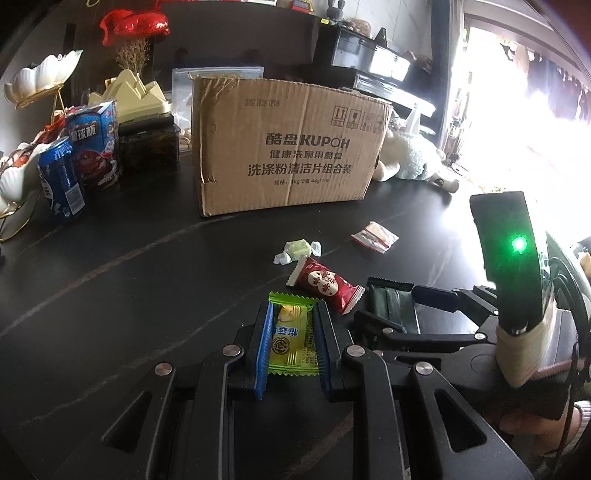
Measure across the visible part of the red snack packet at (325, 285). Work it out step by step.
Physical size ≈ 6.1 cm
Edge pixels: (294, 269), (356, 302)
Size in the image = √((356 - 294)² + (302 - 269)²) = 70 px
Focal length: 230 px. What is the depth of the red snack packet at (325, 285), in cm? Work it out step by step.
Distance = focal length × physical size / size in the image = 230 × 6.1 / 70 = 20.0 cm
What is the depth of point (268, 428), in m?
0.110
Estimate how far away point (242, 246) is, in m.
0.221
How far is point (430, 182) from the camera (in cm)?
50.2
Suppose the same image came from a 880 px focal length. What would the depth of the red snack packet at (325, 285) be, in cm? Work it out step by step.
Distance = focal length × physical size / size in the image = 880 × 6.1 / 70 = 76.7 cm
